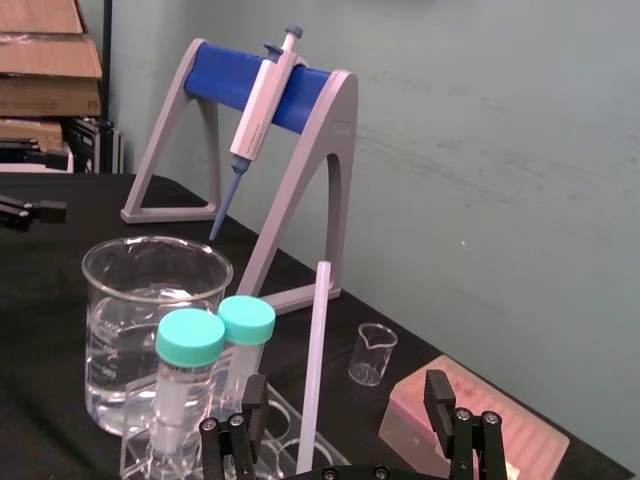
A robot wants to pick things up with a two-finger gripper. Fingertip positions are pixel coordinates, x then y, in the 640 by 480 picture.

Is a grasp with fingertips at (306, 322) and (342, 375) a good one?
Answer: No

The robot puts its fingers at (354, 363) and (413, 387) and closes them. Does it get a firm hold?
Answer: No

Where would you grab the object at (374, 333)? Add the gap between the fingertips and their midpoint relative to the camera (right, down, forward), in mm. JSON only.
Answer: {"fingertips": [[341, 347], [397, 370]], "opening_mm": 60, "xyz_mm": [46, 113, 395]}

